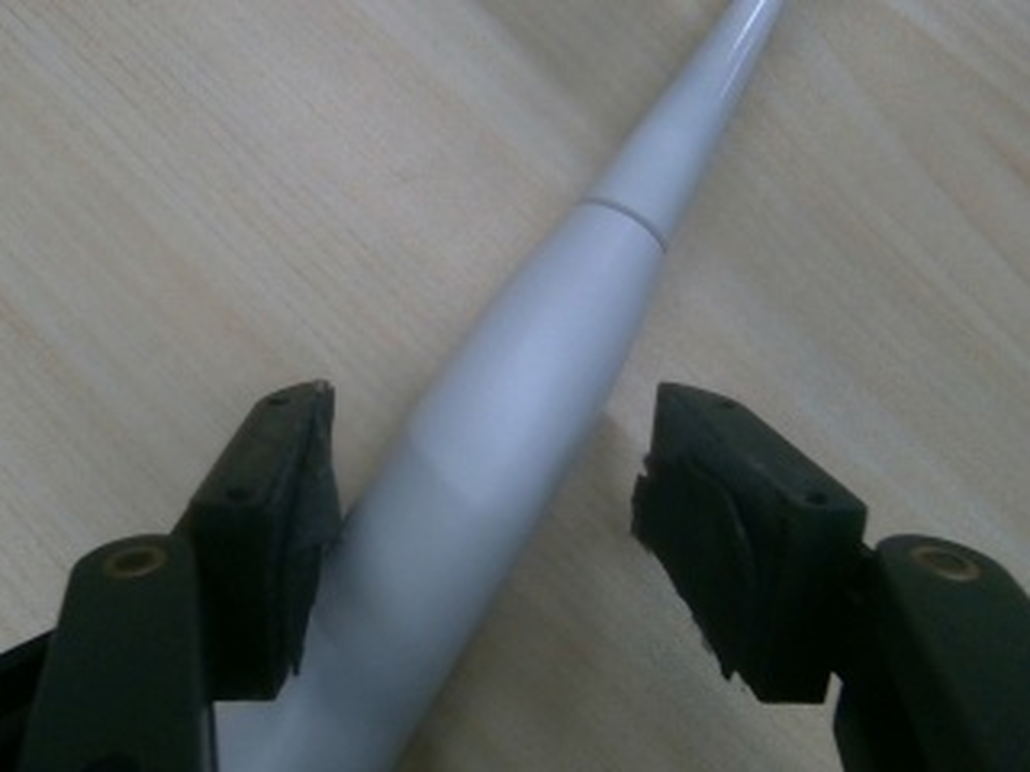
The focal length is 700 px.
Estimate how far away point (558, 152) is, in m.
0.13
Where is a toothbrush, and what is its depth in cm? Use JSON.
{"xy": [445, 519], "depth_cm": 10.5}
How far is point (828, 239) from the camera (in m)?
0.13
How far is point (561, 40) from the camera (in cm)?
13.0
